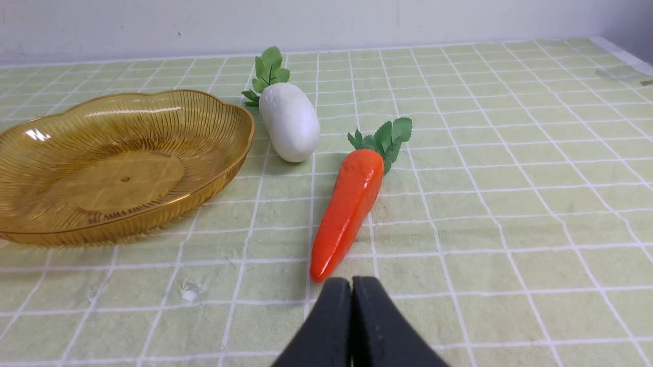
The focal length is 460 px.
(1) Who's closer to the camera, the surface at [50, 322] or the surface at [233, 225]?
Solution: The surface at [50, 322].
(2) If you measured straight from the surface at [199, 150] to the surface at [101, 293] with a ruler, what would you get? No need to be exact.
Solution: 19 centimetres.
(3) Where along the depth axis is the surface at [315, 48], counting from the camera? No need to be exact.
Solution: 75 centimetres.
(4) I need to know which is nearer the camera, the surface at [199, 150] or the surface at [495, 321].
Solution: The surface at [495, 321].
(5) Please compute the straight-line distance between the surface at [495, 321] and the surface at [233, 225]. No need to be exact.
Solution: 21 centimetres.
(6) How far back from the lens is the surface at [154, 280]? No need to be exact.
Solution: 33 centimetres.
